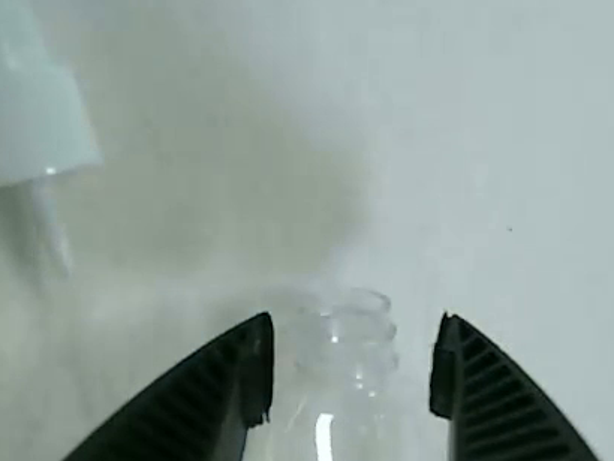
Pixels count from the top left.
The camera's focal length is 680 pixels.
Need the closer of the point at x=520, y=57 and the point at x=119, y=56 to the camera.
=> The point at x=119, y=56.
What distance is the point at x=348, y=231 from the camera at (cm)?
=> About 18.5 centimeters.
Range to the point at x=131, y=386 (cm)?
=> About 17.3 centimeters.
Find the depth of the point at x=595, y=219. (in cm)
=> About 20.5 centimeters.
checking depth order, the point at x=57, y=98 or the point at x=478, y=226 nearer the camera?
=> The point at x=57, y=98.
